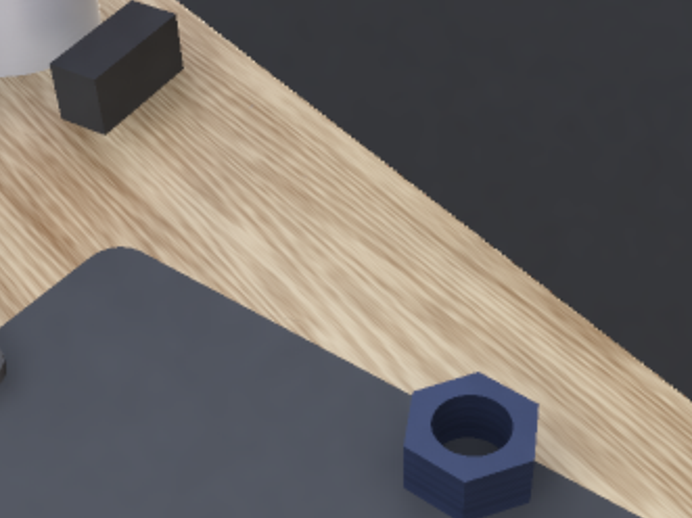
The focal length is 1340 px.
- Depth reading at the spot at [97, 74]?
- 0.541 m
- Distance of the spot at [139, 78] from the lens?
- 0.564 m
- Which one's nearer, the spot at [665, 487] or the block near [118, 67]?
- The spot at [665, 487]
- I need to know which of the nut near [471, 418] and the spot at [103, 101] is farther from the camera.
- The spot at [103, 101]
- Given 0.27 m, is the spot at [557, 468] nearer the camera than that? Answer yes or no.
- No
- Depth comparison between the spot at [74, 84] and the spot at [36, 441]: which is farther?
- The spot at [74, 84]
